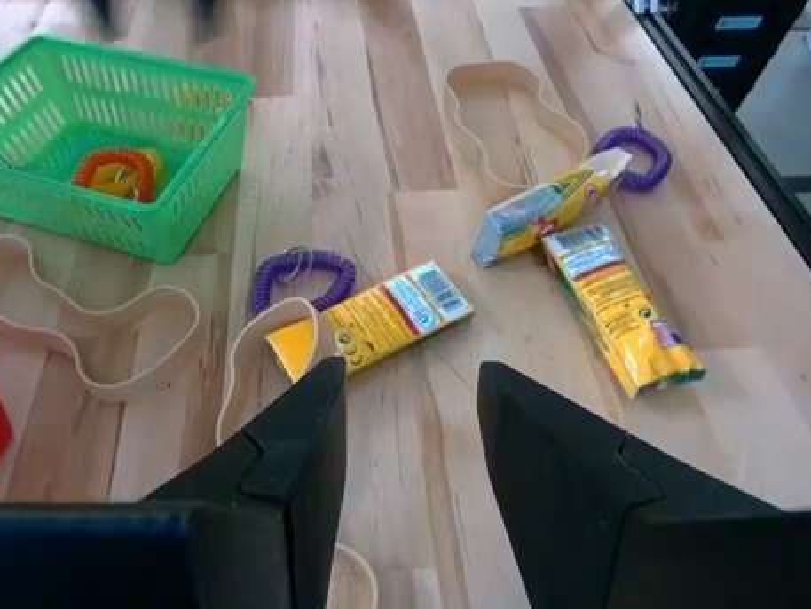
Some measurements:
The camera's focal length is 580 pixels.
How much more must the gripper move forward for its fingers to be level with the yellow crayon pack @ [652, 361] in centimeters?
13.2 cm
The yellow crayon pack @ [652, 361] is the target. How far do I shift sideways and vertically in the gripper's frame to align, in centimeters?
Right 11.9 cm, down 5.9 cm
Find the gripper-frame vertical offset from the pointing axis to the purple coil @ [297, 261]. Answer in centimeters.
Down 3.4 cm
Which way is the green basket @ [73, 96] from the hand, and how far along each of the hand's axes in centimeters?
Left 19.6 cm, up 4.9 cm, forward 29.4 cm
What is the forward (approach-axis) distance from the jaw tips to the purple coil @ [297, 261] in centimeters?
19.9 cm
